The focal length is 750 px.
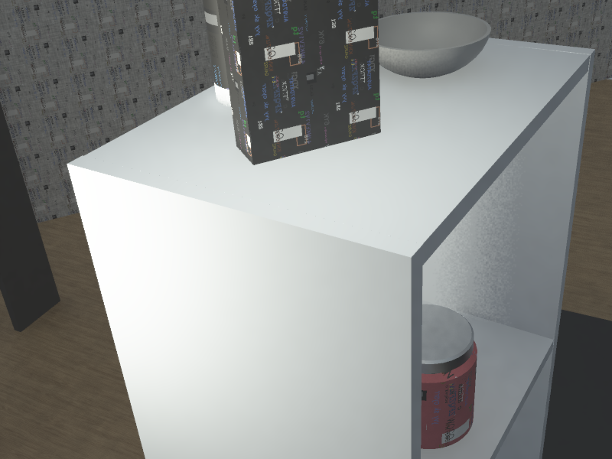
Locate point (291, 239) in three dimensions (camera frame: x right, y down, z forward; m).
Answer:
(-0.008, 0.006, 0.437)

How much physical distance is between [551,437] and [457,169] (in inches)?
29.99

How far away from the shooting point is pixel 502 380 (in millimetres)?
752

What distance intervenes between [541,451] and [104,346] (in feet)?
7.213

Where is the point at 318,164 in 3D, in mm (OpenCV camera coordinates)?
(8, -43, 496)

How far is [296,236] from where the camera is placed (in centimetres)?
43.4

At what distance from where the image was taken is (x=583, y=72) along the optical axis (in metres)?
0.630

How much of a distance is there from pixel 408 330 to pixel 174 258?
0.578ft

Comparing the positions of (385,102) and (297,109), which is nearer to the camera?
(297,109)

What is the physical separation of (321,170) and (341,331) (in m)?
0.107

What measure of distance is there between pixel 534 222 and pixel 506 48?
0.588 feet

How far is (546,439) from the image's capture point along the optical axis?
3.611 feet

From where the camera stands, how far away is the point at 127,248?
534mm

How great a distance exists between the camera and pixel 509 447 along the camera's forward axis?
2.988 feet

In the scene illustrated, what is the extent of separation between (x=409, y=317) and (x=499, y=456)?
1.936ft

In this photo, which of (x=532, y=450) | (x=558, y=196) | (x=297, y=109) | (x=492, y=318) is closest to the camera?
(x=297, y=109)

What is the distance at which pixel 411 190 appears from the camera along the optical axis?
45.7cm

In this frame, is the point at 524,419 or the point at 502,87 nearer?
the point at 502,87

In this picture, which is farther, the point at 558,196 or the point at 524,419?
the point at 524,419

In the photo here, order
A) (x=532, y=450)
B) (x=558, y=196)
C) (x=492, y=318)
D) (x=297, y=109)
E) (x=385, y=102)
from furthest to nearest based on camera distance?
1. (x=532, y=450)
2. (x=492, y=318)
3. (x=558, y=196)
4. (x=385, y=102)
5. (x=297, y=109)

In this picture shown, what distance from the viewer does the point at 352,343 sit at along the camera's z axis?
452 millimetres

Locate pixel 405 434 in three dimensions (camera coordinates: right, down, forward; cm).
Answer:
(6.2, 12.7, 46.5)

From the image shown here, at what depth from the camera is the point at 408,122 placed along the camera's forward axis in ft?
1.783
